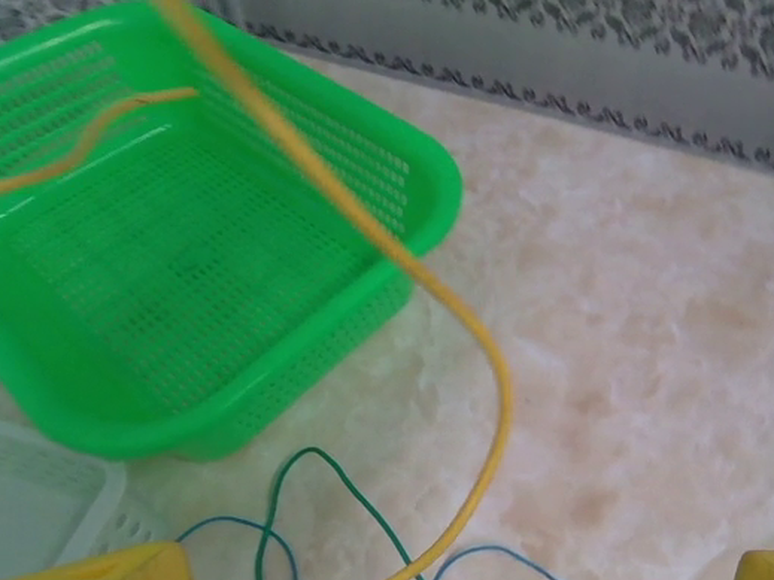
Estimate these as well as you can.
<question>For a grab at the centre of this view, which way should the robot correct to get the white basket seen at (61, 506), left or right?
(A) left
(B) right</question>
<answer>(A)</answer>
<question>Would a gripper starting at the right edge of the image have more or less risk of hitting the white basket seen at (61, 506) than one at the left edge?
(A) less
(B) more</question>
<answer>(A)</answer>
